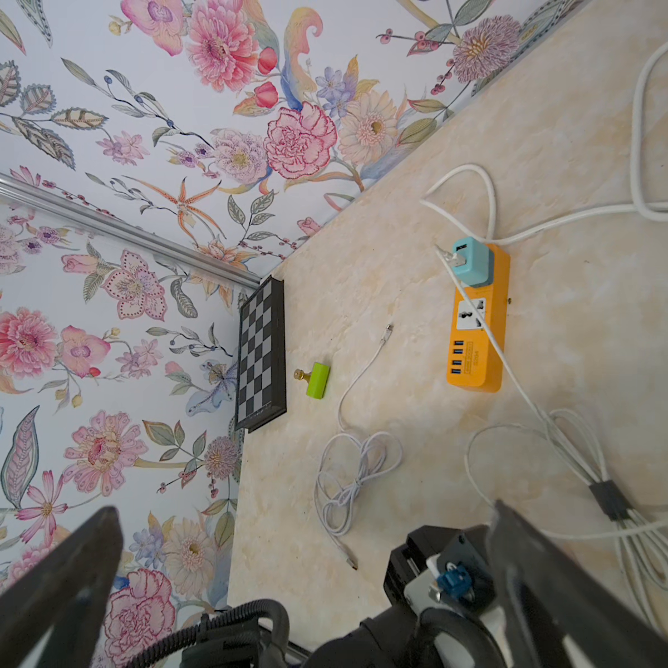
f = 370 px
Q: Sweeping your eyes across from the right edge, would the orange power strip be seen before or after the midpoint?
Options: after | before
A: before
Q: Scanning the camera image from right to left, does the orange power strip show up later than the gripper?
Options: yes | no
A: no
